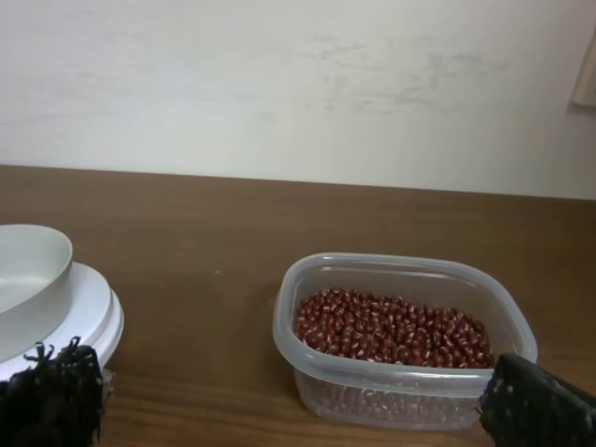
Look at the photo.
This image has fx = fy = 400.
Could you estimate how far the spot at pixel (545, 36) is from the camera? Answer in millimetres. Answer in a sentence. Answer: The spot at pixel (545, 36) is at a depth of 507mm.
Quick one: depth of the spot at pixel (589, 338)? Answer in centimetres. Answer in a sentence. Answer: The spot at pixel (589, 338) lies at roughly 34.9cm from the camera.
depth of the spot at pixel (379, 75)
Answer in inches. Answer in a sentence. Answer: The spot at pixel (379, 75) is at a depth of 21.5in.
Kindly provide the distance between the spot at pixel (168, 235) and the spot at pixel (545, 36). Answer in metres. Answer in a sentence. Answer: The actual distance between the spot at pixel (168, 235) and the spot at pixel (545, 36) is close to 0.533m.
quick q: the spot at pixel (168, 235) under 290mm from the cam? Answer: no
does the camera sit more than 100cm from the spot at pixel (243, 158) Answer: no
